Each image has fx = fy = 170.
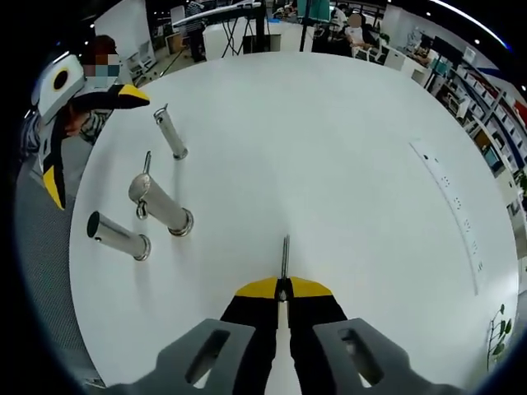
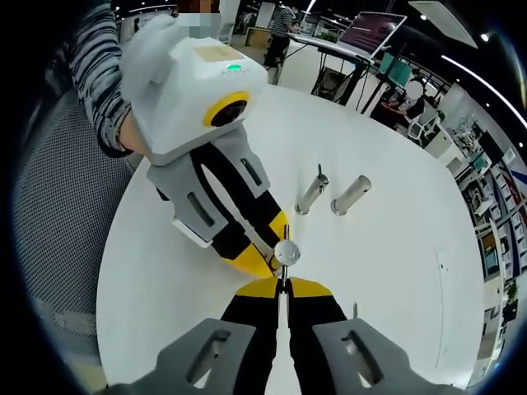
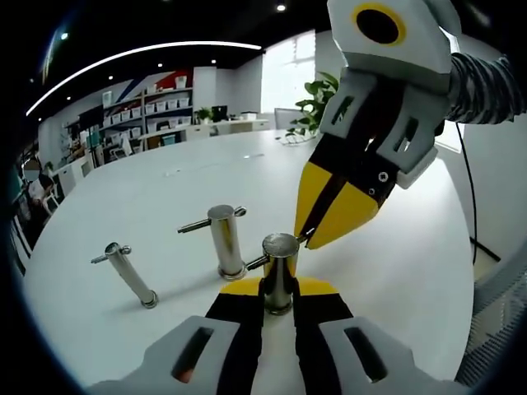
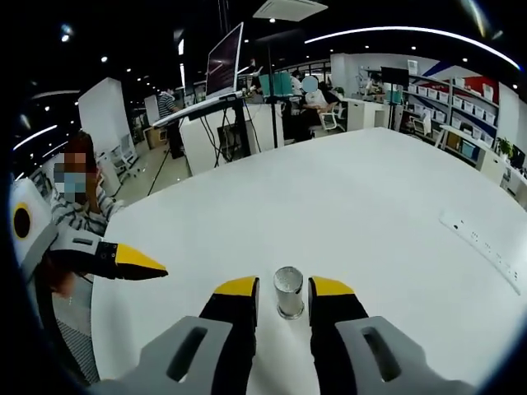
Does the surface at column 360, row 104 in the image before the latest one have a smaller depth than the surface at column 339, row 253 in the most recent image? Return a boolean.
True

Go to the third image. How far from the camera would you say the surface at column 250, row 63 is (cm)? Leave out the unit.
380.8

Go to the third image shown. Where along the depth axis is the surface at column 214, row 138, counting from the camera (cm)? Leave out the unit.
91.7

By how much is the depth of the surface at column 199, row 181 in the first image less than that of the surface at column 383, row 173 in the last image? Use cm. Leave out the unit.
17.3

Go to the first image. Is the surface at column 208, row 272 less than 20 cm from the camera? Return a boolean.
True

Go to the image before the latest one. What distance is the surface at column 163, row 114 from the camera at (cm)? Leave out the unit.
360.7

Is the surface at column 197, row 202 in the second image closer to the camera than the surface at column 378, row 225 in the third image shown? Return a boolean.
True

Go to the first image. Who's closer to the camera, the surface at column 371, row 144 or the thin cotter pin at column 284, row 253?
thin cotter pin at column 284, row 253

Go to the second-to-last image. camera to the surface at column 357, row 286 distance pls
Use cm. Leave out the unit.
13.0

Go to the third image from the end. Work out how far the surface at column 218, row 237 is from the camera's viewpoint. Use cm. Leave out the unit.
11.3

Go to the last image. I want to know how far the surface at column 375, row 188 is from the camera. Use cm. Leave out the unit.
28.9

